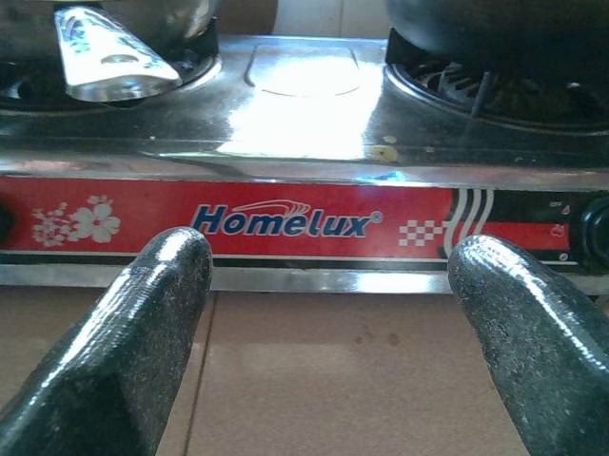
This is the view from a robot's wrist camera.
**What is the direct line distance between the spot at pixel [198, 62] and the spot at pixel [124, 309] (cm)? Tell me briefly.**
They're about 36.2 cm apart.

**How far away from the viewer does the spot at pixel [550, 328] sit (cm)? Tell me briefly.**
Roughly 6.6 cm from the viewpoint.

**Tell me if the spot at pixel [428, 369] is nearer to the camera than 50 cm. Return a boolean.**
True

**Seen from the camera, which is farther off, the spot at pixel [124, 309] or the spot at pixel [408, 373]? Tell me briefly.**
I think the spot at pixel [408, 373].

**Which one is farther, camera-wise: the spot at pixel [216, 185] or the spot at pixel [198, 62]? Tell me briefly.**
The spot at pixel [198, 62], by depth.

